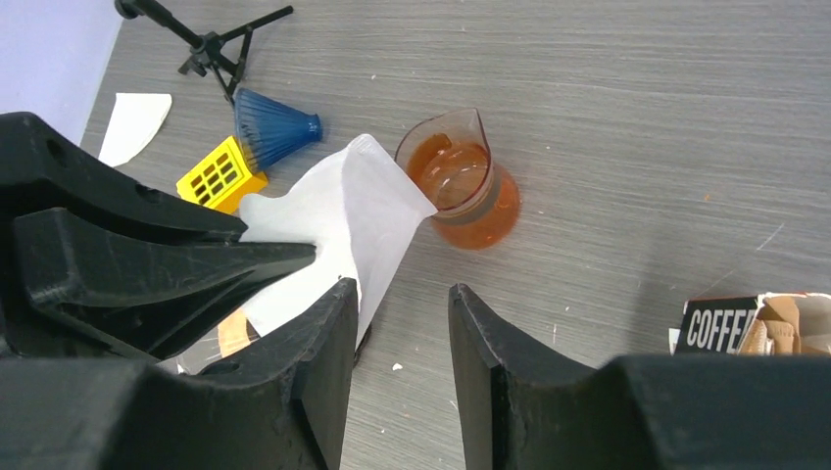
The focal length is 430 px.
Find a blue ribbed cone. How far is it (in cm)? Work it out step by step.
Location: (275, 129)
Edges: (237, 134), (299, 110)
Size in pixels = sqrt((299 - 237)^2 + (134 - 110)^2) = 66 px
Physical size ≈ 7.2 cm
Depth = focal length * physical size / size in pixels = 430 * 7.2 / 66 = 46.9 cm
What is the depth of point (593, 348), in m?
0.366
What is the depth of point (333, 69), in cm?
50.8
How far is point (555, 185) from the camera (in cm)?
40.0
